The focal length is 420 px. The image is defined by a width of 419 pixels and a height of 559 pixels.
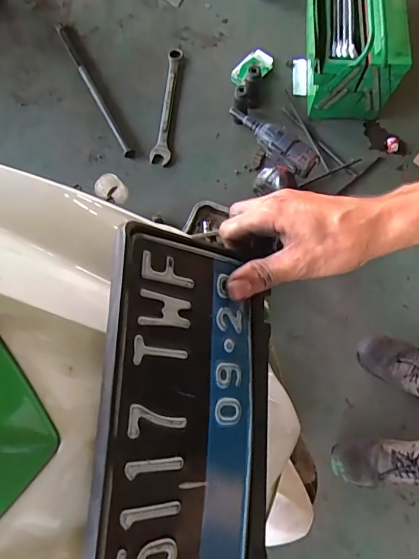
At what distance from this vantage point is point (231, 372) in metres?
0.306

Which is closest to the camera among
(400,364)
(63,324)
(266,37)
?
(63,324)

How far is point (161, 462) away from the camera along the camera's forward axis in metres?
0.262

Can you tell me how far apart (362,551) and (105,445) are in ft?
3.165

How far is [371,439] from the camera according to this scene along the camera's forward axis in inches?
39.43

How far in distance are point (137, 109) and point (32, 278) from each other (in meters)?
1.079

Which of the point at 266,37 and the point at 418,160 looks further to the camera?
the point at 266,37

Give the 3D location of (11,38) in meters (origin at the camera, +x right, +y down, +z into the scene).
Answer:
(-0.606, -0.736, 1.294)

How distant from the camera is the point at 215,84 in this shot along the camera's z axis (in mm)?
1263

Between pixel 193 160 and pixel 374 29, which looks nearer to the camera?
pixel 374 29

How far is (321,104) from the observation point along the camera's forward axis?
1174mm

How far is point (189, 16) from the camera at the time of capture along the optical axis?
4.242 ft

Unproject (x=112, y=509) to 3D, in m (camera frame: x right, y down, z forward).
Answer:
(-0.055, 0.131, 0.240)

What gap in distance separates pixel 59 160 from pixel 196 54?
20.31 inches

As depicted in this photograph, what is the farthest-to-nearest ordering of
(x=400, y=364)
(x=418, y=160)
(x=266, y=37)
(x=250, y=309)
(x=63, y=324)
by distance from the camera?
(x=266, y=37)
(x=418, y=160)
(x=400, y=364)
(x=250, y=309)
(x=63, y=324)

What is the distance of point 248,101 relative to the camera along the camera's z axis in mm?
1176

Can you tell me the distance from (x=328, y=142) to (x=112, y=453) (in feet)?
3.742

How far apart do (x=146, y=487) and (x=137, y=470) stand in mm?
14

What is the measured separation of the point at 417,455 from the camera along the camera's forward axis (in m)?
0.897

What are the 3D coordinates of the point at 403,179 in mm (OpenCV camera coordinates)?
(539, -277, 1175)

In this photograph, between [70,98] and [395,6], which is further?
[70,98]

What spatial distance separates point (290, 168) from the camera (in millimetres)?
953

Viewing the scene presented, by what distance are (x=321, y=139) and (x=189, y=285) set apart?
106.4 centimetres
